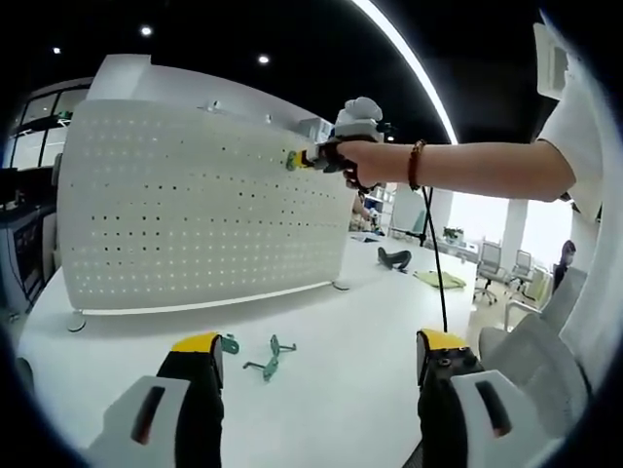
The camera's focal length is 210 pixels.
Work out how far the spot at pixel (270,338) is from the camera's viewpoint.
It's 12.7 in away.

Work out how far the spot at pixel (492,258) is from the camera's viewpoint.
It's 102.3 in away.

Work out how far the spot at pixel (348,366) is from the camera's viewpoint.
It's 11.2 in away.

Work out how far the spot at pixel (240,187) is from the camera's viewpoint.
It's 14.2 in away.

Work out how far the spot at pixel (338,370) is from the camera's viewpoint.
It's 10.7 in away.

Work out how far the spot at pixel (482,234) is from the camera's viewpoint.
It's 152.9 in away.

